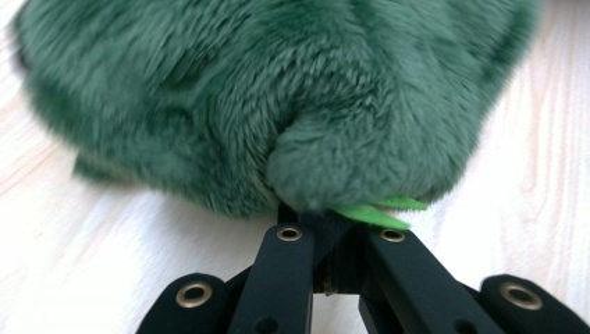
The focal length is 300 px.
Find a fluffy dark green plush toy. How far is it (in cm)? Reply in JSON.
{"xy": [278, 98], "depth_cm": 7.4}
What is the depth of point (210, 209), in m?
0.09
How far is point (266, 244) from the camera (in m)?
0.07
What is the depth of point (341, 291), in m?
0.08
